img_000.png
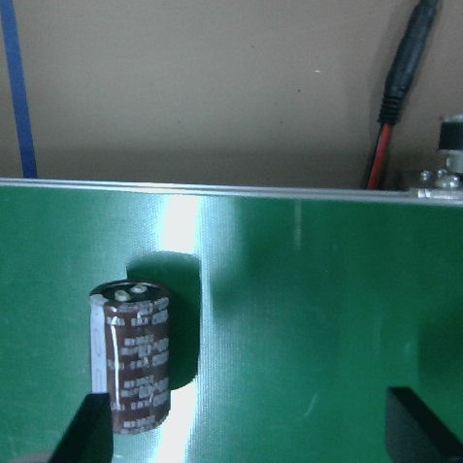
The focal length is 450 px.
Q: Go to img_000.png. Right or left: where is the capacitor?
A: left
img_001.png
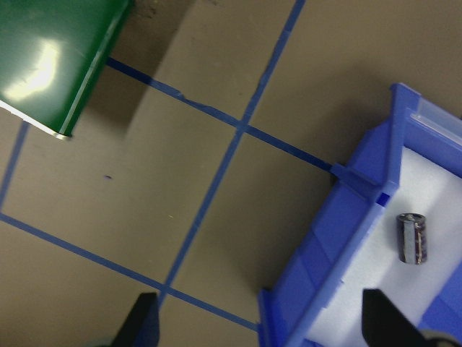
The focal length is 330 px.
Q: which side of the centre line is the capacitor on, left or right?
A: right
